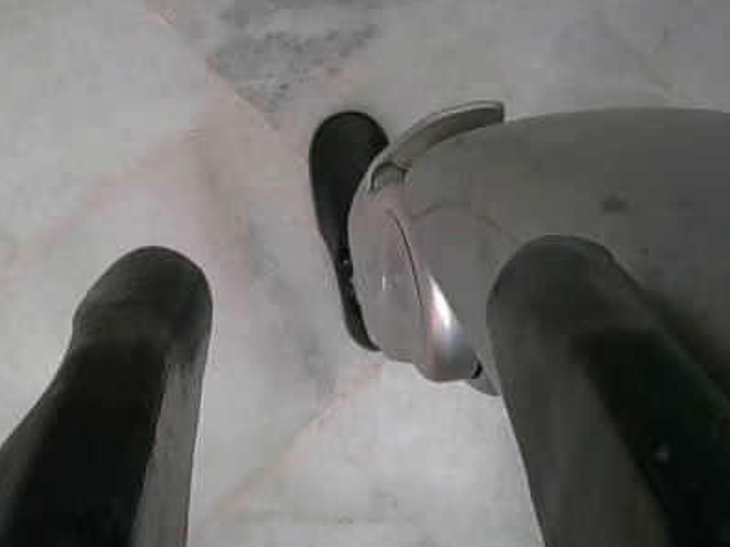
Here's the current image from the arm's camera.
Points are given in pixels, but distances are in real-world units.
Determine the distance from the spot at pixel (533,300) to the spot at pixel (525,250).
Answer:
0.5 inches.
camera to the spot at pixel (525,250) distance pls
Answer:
4.0 inches.
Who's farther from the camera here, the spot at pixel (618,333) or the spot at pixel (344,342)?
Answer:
The spot at pixel (344,342).
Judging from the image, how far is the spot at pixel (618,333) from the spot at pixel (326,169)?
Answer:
20.0 inches.
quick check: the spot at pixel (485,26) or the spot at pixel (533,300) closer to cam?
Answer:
The spot at pixel (533,300).
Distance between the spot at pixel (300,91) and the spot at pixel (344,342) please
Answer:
8.1 inches.
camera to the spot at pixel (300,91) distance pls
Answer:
22.8 inches.
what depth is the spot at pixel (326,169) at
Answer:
22.7 inches.
